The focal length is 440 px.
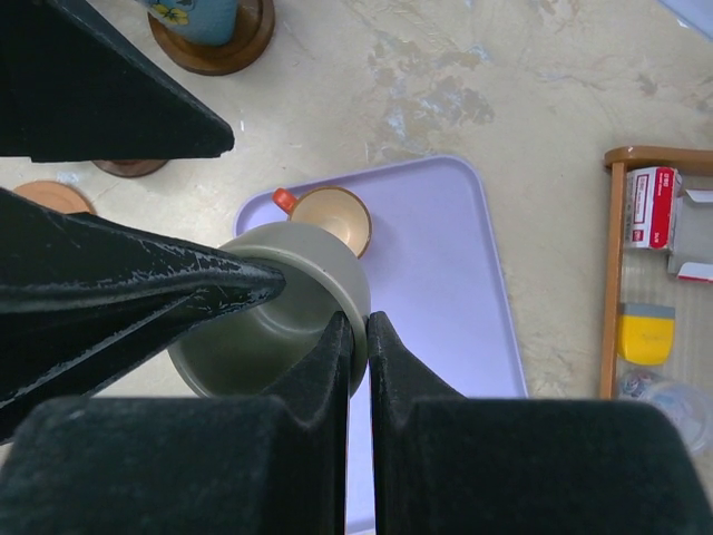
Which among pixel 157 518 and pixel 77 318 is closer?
pixel 157 518

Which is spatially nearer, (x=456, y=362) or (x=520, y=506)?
(x=520, y=506)

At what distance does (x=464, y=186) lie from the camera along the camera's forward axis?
15.47 inches

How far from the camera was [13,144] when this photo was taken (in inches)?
4.74

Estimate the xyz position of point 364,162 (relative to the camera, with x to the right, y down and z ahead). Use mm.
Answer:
(1, -100, 394)

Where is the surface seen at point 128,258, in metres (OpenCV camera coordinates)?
(-0.043, -0.003, 0.080)

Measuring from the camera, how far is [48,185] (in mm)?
378

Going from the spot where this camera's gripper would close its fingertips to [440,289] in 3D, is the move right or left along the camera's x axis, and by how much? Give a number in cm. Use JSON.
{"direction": "right", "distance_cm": 7.0}

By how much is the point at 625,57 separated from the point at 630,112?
5.2 centimetres

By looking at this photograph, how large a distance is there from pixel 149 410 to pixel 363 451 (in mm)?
384

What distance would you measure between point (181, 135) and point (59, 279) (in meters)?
0.09

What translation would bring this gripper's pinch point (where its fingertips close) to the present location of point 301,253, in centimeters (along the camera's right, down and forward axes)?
(-1.8, -2.2, -1.7)

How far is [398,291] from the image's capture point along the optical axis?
391mm

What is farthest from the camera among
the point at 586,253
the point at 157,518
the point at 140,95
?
the point at 586,253

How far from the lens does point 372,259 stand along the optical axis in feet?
1.28

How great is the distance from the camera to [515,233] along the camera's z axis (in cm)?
39.8

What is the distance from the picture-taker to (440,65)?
0.40 m

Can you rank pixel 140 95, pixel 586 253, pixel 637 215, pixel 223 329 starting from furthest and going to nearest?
pixel 586 253, pixel 637 215, pixel 223 329, pixel 140 95

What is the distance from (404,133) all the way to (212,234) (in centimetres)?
19.5

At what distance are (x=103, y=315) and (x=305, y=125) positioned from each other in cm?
33.0

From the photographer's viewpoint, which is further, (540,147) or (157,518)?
(540,147)

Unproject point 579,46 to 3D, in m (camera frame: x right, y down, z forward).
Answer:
(0.201, -0.211, 0.402)

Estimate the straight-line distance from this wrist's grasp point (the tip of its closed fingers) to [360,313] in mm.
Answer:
17

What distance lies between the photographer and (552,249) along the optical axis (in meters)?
0.40

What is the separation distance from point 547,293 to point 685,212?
0.467 feet

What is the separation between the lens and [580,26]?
1.321 feet

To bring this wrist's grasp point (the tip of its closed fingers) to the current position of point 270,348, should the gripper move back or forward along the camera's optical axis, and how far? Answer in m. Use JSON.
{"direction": "forward", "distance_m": 0.026}
